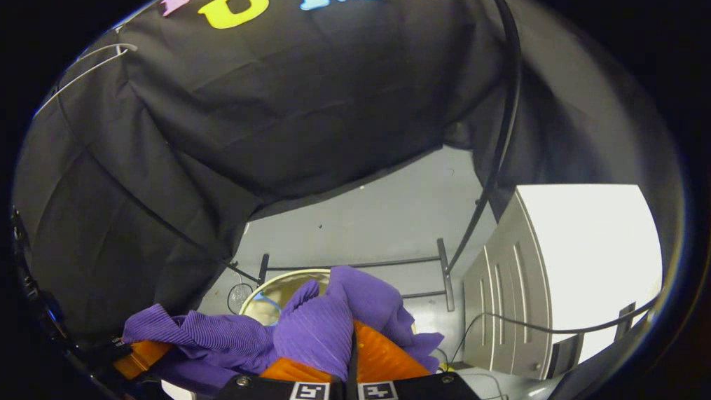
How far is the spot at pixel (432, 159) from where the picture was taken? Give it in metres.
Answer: Looks like 1.177 metres.
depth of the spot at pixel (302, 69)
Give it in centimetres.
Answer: Estimated at 74.7 centimetres.
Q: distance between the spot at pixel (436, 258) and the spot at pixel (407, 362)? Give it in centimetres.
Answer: The distance is about 80.5 centimetres.
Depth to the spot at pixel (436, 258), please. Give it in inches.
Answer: Estimated at 31.9 inches.
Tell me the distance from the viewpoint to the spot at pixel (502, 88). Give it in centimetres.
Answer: Estimated at 79.8 centimetres.
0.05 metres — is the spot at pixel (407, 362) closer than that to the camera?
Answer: no
